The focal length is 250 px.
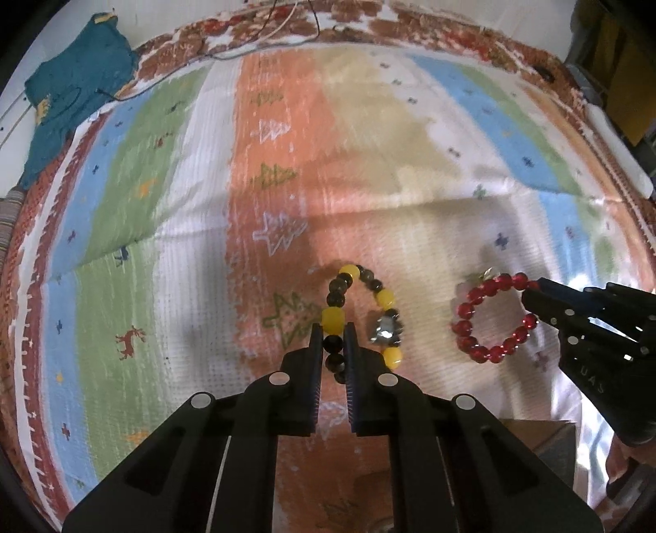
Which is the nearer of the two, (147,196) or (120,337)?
(120,337)

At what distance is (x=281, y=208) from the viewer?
0.641 ft

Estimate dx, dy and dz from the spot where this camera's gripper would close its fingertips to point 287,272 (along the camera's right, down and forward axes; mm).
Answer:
(-32, -34, 46)

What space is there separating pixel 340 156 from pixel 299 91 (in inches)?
5.54

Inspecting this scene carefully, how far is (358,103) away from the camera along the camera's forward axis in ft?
0.847

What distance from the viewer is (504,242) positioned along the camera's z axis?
0.192 metres

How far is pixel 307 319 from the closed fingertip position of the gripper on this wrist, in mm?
38

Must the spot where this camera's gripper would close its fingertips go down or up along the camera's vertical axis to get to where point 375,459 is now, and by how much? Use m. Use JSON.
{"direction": "down", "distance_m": 0.092}

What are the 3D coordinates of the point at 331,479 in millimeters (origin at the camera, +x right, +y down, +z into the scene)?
(-1, 135, 121)

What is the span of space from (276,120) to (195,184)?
0.375ft

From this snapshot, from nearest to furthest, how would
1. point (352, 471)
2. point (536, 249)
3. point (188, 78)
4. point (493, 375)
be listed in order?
point (352, 471) < point (493, 375) < point (536, 249) < point (188, 78)

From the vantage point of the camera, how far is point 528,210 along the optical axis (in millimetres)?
205

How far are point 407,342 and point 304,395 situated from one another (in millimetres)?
108

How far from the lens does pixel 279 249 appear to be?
182 mm

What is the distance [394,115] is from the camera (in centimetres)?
25.3

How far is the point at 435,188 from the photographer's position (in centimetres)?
20.9

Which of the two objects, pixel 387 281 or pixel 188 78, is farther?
pixel 188 78

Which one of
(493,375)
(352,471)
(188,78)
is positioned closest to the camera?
(352,471)

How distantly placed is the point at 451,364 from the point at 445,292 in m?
0.054

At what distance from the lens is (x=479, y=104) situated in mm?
294

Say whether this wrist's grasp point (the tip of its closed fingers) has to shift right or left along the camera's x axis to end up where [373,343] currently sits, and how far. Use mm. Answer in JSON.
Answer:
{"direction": "right", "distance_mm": 27}

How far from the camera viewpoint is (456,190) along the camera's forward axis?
8.26 inches

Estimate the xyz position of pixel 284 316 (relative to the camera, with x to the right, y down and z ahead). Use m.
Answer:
(-0.032, 0.031, 0.163)

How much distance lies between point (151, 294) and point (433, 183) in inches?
10.25

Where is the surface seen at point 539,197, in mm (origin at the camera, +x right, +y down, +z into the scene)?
(243, -86, 212)

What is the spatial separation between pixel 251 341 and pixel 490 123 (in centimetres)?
40.6
